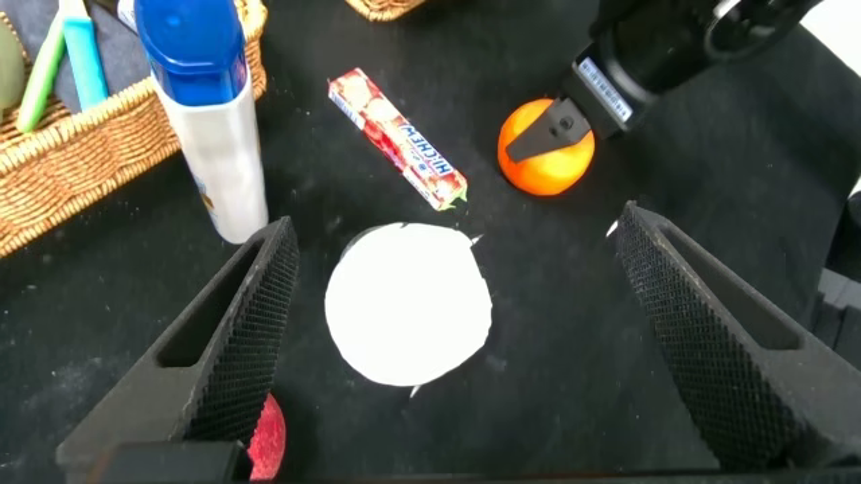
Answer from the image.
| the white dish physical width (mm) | 103 |
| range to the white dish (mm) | 270 |
